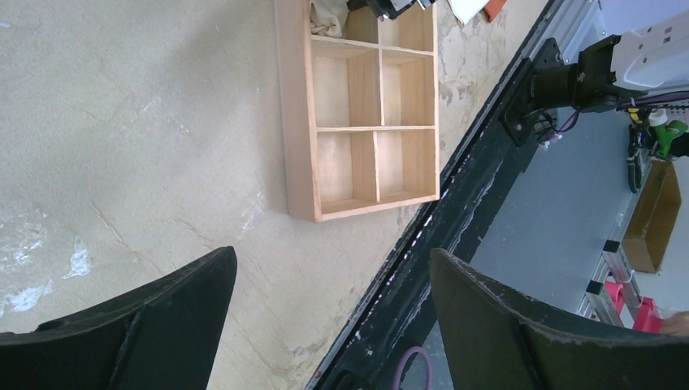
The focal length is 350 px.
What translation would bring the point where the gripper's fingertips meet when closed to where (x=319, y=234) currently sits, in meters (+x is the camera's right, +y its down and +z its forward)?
(-0.023, 0.015, 0.221)

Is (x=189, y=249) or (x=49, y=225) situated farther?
(x=189, y=249)

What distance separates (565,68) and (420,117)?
287 millimetres

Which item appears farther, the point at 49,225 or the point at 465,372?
the point at 49,225

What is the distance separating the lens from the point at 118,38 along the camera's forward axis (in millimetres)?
254

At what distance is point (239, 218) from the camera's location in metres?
0.319

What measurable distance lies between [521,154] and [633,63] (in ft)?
0.609

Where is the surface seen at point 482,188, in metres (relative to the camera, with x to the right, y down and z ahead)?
(0.197, -0.011, 0.516)

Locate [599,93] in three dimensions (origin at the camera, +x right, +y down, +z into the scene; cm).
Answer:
(33.4, -13.7, 46.3)

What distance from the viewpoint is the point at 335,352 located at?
15.59 inches

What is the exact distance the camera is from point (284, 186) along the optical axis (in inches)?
13.48

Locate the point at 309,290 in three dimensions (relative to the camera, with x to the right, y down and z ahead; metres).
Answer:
(-0.042, 0.099, 0.369)

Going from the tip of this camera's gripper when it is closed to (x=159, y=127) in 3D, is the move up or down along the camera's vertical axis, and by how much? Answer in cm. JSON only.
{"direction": "up", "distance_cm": 7.9}

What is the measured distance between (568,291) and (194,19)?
0.790 meters

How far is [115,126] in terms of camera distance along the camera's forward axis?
0.847ft

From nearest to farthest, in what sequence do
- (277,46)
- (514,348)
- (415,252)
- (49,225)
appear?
(514,348) < (49,225) < (277,46) < (415,252)

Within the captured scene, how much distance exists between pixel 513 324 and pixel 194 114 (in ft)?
0.938

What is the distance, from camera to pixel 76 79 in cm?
24.3

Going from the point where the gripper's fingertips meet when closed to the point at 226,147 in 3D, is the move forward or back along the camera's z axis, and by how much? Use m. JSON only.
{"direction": "forward", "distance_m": 0.158}

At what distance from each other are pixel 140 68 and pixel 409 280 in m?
0.363

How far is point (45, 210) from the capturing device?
240 millimetres

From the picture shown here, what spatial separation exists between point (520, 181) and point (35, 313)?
23.92 inches

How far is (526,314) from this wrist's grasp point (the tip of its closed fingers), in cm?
8.5

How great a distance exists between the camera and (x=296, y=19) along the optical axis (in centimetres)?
28.7

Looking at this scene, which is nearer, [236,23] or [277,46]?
[236,23]

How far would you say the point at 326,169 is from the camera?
366 mm

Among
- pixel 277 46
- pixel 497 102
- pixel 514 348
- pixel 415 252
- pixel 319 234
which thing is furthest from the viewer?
pixel 497 102
